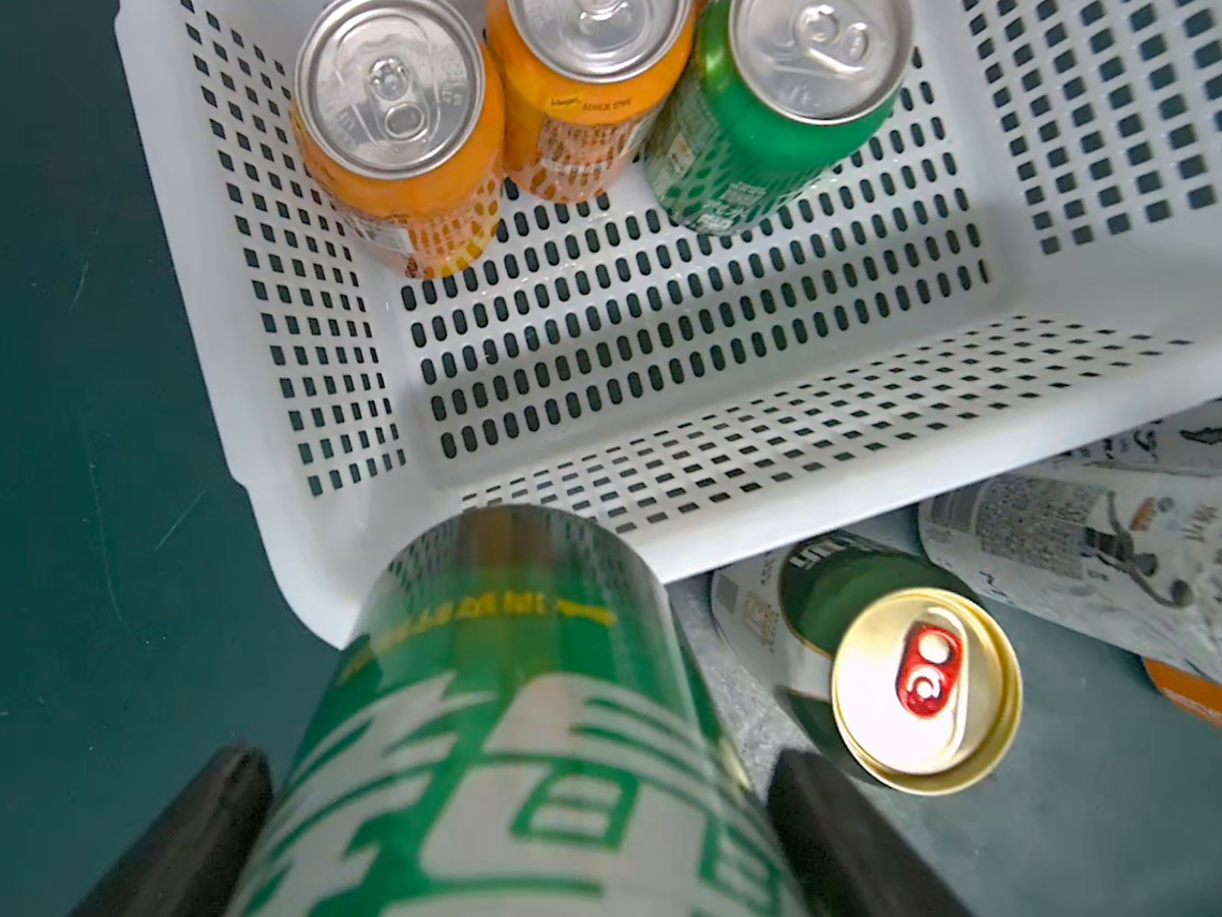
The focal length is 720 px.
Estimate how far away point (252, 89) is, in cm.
26.5
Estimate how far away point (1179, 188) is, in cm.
25.2
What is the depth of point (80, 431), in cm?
32.1
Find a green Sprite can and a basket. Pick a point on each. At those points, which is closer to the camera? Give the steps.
Green Sprite can: at (786, 91), depth ≈ 21.0 cm
Basket: at (1086, 242), depth ≈ 29.2 cm
Comparison: 21.0 < 29.2
Closer to the camera: green Sprite can
